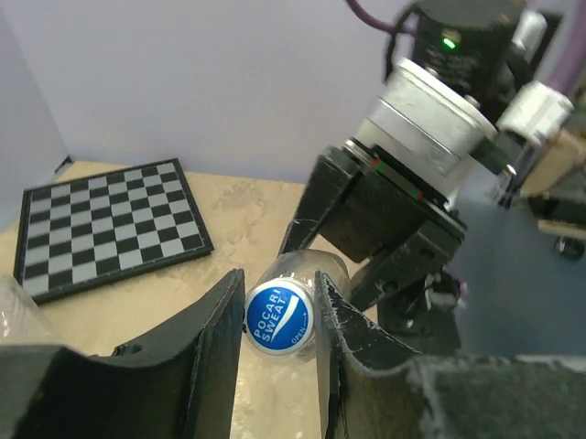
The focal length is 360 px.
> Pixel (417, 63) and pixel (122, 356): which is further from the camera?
pixel (417, 63)
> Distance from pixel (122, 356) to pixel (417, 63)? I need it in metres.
0.209
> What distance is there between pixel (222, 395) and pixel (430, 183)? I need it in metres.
0.139
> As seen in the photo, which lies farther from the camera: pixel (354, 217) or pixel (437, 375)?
pixel (354, 217)
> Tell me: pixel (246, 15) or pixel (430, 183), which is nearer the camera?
pixel (430, 183)
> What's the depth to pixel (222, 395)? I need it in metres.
0.105
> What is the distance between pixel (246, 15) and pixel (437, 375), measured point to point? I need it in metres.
0.707
